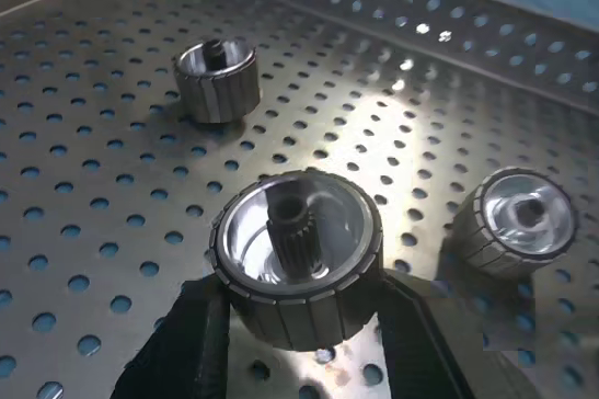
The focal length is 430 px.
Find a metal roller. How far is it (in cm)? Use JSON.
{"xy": [295, 244], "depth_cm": 9.2}
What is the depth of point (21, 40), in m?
0.212
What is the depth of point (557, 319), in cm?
15.0
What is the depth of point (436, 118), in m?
0.223
